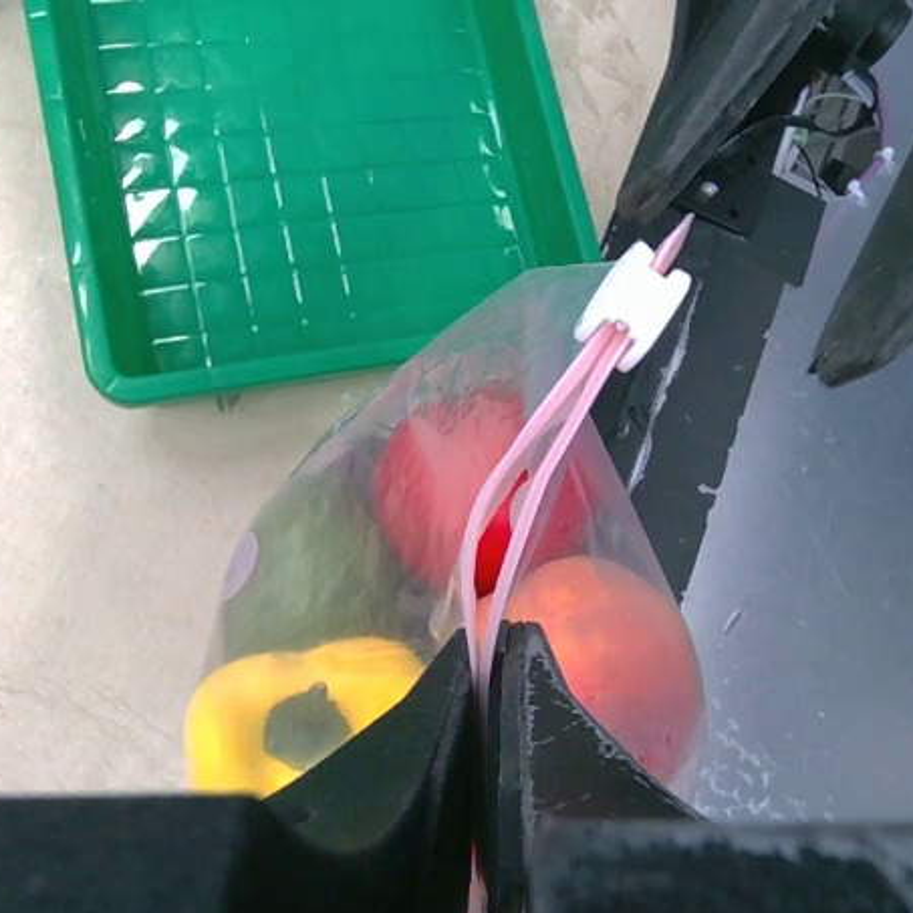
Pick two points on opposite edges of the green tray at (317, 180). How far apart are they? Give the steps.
Real span ≈ 24.4 cm
Opposite edges: (60, 207), (563, 123)
Apparent span = √((563 - 60)² + (207 - 123)²) = 510 px
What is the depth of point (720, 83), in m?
0.109
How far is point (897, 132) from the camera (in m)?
0.577
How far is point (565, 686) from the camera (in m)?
0.111
